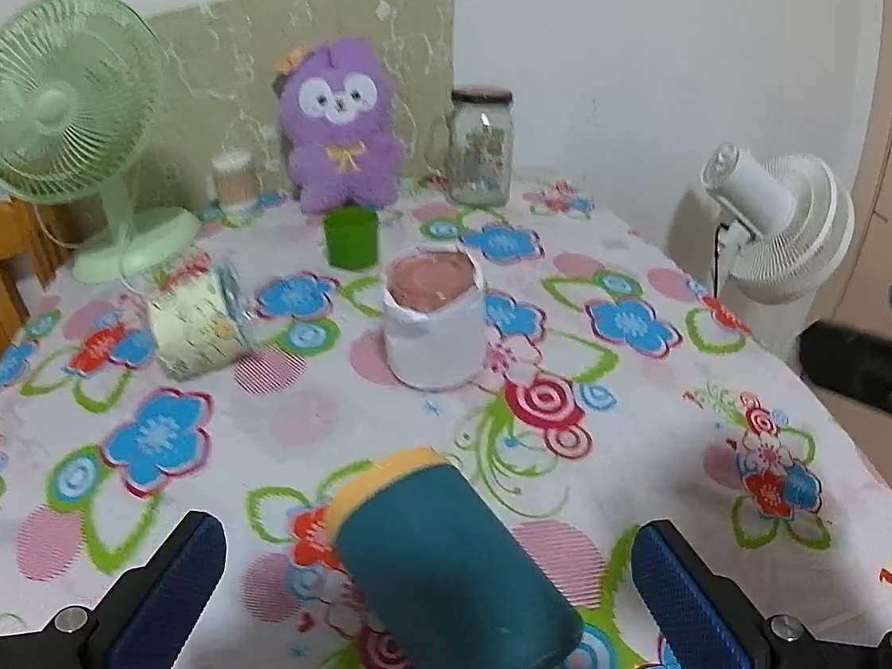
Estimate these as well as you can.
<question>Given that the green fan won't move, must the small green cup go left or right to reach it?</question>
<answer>Left.</answer>
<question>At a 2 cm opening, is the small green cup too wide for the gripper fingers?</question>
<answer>Yes.</answer>
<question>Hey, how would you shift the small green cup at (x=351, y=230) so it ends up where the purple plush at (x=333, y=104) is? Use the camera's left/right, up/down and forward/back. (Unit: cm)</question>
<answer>3.9 cm to the left, 18.3 cm up, 7.6 cm forward.</answer>
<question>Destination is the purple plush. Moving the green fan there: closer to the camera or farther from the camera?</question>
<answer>Farther.</answer>
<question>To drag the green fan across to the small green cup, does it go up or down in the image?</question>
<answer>Down.</answer>
